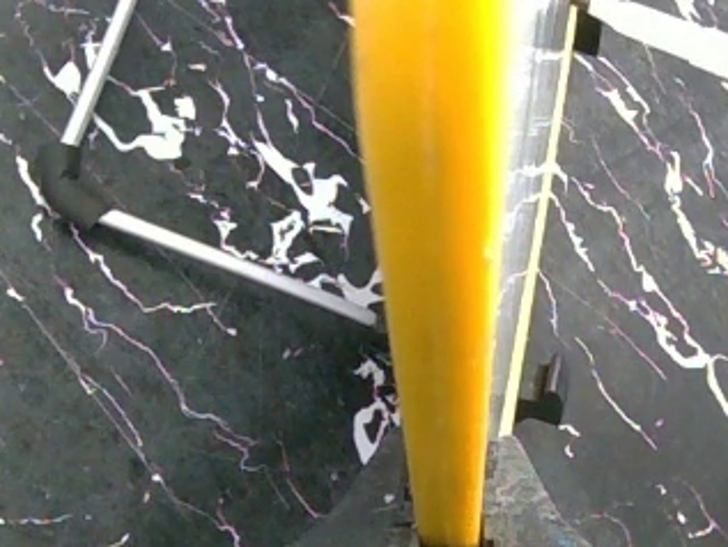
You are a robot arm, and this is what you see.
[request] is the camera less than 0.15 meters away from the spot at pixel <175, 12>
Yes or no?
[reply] no
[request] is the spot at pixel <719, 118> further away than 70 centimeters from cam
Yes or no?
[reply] no
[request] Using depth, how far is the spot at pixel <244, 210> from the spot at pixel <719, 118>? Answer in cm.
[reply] They're about 25.5 centimeters apart.
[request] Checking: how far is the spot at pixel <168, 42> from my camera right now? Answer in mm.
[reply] The depth is 310 millimeters.
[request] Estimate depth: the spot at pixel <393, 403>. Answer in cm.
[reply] It's about 30.9 centimeters away.
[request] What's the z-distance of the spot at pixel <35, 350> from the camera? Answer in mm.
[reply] Approximately 259 millimeters.
